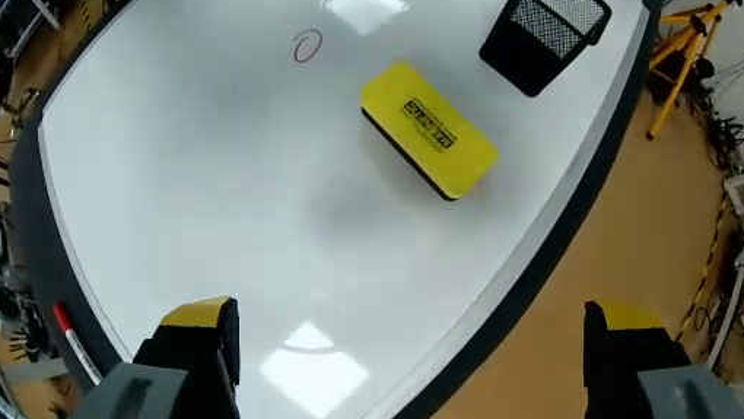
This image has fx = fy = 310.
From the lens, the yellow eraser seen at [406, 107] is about 0.226 m away.
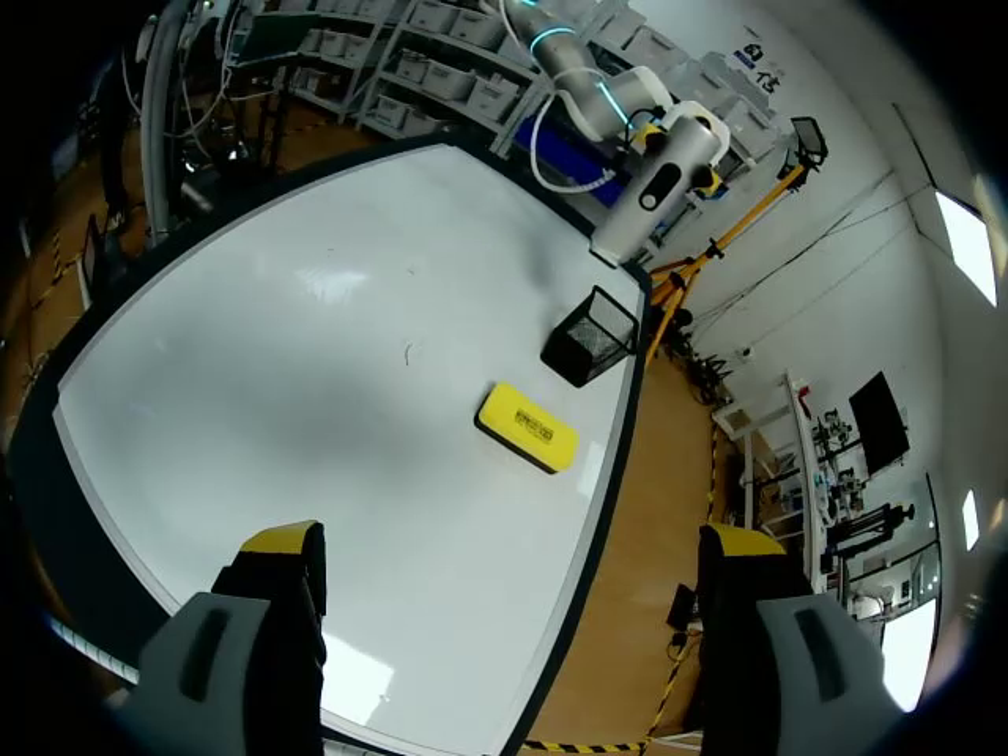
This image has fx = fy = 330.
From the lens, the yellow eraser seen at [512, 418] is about 0.331 m away.
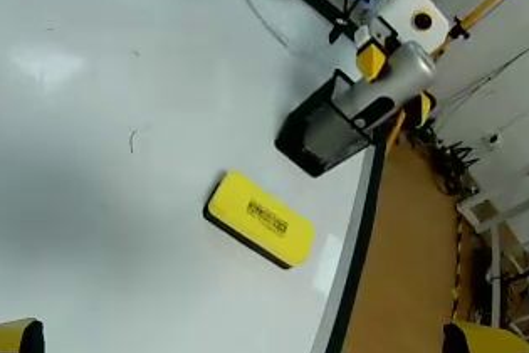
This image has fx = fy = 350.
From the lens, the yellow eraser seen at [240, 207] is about 0.331 m away.
